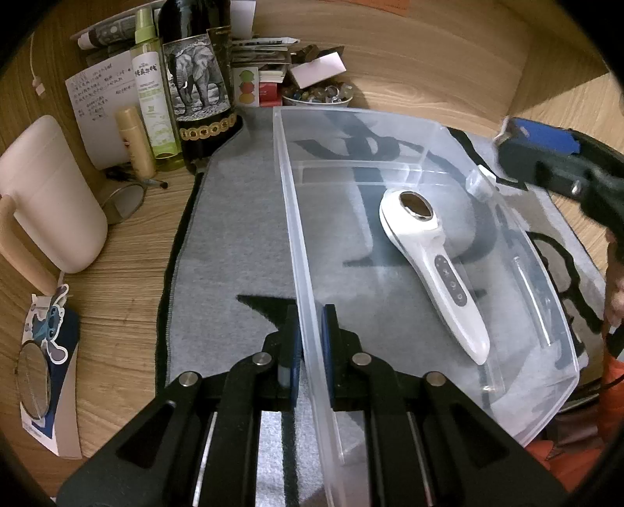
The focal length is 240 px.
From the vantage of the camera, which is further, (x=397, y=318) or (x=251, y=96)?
(x=251, y=96)

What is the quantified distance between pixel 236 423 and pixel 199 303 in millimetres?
122

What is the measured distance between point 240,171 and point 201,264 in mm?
107

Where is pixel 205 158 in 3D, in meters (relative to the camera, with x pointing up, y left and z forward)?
(0.101, 0.114, 0.225)

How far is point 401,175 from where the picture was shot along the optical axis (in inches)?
9.34

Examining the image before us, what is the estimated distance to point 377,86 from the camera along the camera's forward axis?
0.343 meters

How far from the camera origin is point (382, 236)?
0.198 metres

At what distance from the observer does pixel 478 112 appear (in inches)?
14.55

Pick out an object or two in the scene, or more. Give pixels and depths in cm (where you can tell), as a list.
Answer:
- clear plastic bin [409,163]
- grey felt mat [234,241]: 18.4 cm

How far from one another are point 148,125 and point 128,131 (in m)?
0.025

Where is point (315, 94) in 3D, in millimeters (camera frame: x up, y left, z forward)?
(213, -5, 274)

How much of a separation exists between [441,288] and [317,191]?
13.9 cm

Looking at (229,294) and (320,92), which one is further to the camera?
(320,92)

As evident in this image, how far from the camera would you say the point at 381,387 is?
6.3 cm

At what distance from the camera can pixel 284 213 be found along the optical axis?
0.203m

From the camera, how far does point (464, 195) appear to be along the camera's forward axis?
176 millimetres

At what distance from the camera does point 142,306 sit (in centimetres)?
15.5

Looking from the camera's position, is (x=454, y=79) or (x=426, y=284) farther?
(x=454, y=79)
